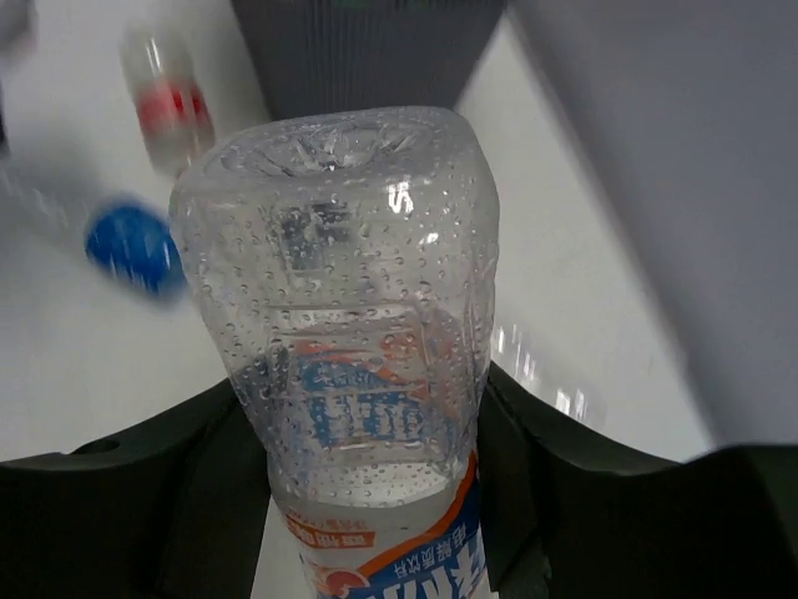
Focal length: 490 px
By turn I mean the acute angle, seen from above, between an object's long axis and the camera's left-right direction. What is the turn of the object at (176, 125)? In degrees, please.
Approx. 67 deg

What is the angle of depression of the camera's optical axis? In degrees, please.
Approx. 73 deg

